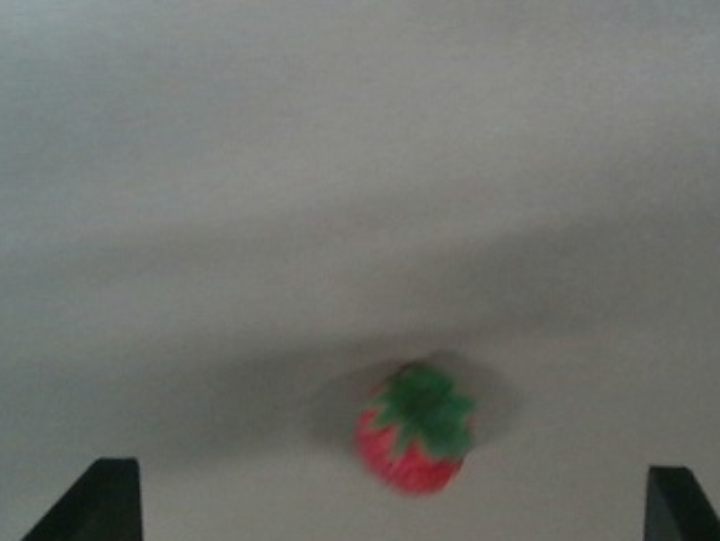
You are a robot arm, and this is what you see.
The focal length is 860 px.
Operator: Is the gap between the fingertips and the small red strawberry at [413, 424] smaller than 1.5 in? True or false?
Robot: false
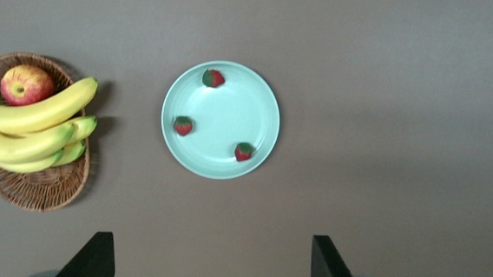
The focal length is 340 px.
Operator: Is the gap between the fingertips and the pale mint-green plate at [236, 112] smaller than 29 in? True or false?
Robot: true
